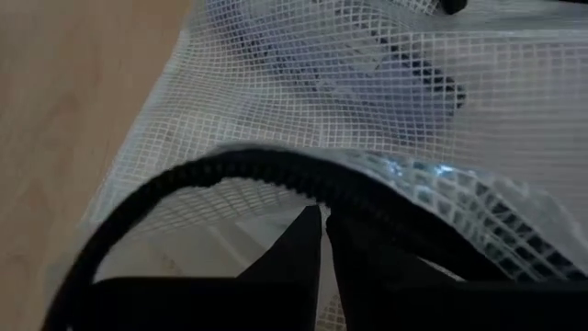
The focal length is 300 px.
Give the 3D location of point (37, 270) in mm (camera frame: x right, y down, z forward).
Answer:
(-111, 45, 127)

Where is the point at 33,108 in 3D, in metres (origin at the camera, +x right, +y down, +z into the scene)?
(-0.135, -0.030, 0.152)

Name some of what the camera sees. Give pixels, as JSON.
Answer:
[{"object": "black cable", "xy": [275, 170]}]

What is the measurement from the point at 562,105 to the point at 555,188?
3.5 centimetres

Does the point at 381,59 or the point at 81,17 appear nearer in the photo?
the point at 381,59

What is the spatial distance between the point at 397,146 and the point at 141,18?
159mm

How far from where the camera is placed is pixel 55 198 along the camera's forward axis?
0.14 m

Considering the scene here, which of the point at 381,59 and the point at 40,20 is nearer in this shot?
the point at 381,59

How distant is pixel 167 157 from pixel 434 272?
0.12 m

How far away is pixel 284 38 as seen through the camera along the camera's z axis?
14.1cm

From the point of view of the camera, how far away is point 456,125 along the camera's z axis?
5.07 inches

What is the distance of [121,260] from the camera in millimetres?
129

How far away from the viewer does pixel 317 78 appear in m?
0.14

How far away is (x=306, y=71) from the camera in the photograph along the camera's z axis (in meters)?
0.14

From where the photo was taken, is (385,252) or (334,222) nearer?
(385,252)

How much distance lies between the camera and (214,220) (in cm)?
13.2

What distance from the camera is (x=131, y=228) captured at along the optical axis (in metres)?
0.13

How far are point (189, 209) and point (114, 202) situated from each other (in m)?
0.04
